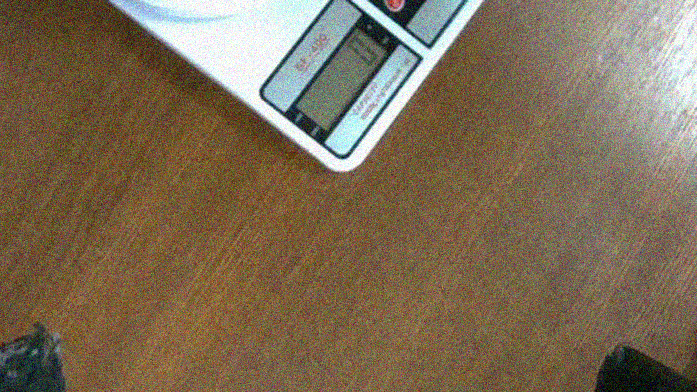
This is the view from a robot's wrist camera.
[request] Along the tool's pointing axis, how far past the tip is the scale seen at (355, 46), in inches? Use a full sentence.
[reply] Along the tool axis, the scale seen at (355, 46) sits beyond the tool tip by 8.6 inches.
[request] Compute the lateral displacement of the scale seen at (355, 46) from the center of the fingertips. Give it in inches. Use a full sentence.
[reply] The left-right offset of the scale seen at (355, 46) with respect to the end effector is 0.4 inches to the right.
